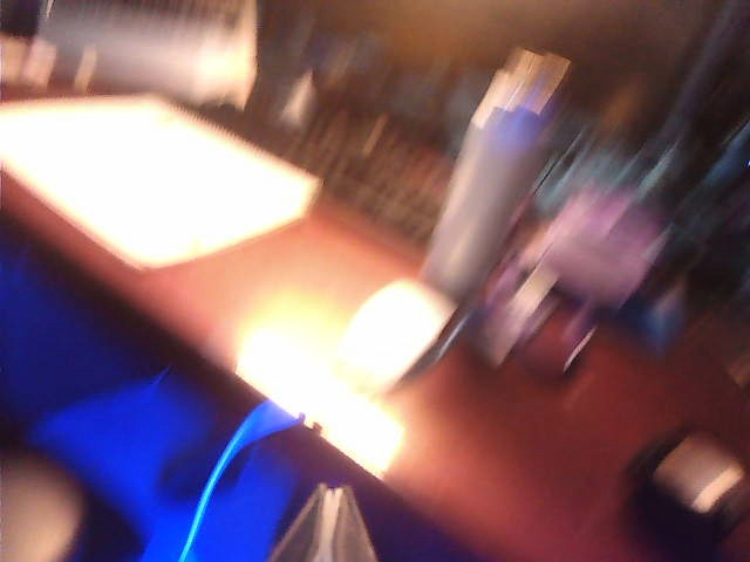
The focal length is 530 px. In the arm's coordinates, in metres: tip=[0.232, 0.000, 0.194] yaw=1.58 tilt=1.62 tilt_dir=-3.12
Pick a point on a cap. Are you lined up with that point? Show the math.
Cap: pixel (693, 486)
Going straight down, the gripper lands: below the image
Offset right in the image ~ 0.232 m
Offset up in the image ~ 0.172 m
Image right, in the arm's axes = (cos(yaw), sin(yaw)) = (cos(1.58), sin(1.58)) = (-0.009, 1.000)
Image up, in the arm's axes = (-sin(yaw), cos(yaw)) = (-1.000, -0.009)
Move = offset right * image right + offset up * image up = 0.232 * (-0.009, 1.000) + 0.172 * (-1.000, -0.009) = (-0.174, 0.230) m
Target = tip + move = (0.232, 0.000) + (-0.174, 0.230) = (0.058, 0.230) m
Length of the move = sqrt((-0.174)**2 + 0.230**2) = 0.288 m
Lined up (within 0.02 m)? 0.288 >= 0.02, so no
